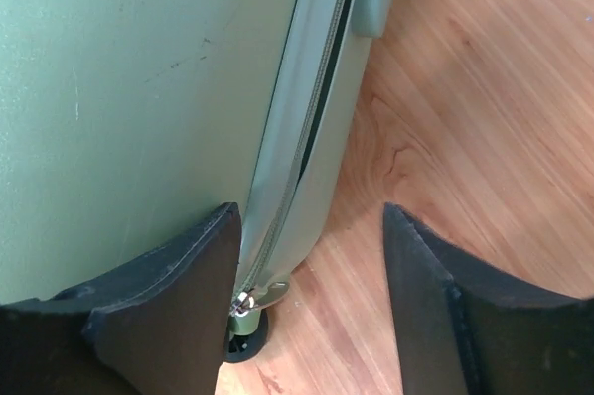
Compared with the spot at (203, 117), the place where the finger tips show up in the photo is lower.
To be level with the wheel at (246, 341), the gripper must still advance 1.2 centimetres.
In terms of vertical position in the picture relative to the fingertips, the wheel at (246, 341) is further down.
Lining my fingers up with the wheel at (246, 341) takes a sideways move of 3.8 centimetres to the left.
